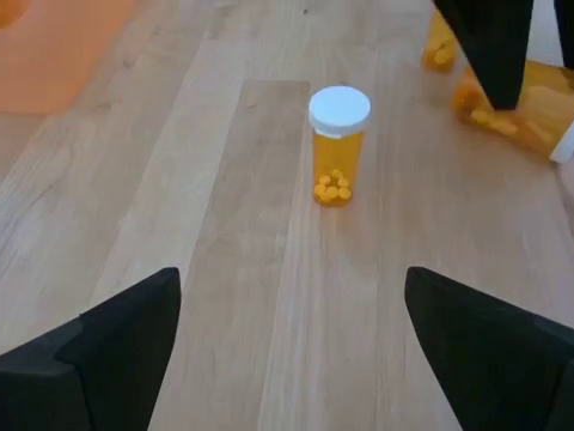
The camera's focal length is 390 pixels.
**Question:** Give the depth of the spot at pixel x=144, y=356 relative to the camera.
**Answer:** In this image, the depth of the spot at pixel x=144, y=356 is roughly 3.2 inches.

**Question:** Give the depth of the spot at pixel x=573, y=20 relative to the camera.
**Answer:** In this image, the depth of the spot at pixel x=573, y=20 is roughly 8.6 inches.

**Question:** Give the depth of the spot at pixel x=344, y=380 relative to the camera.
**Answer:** In this image, the depth of the spot at pixel x=344, y=380 is roughly 6.5 inches.

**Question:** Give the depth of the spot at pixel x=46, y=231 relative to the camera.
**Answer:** In this image, the depth of the spot at pixel x=46, y=231 is roughly 8.4 inches.

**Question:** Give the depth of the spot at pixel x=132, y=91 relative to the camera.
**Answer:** In this image, the depth of the spot at pixel x=132, y=91 is roughly 11.1 inches.

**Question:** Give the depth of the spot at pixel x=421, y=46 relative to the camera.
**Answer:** In this image, the depth of the spot at pixel x=421, y=46 is roughly 11.5 inches.

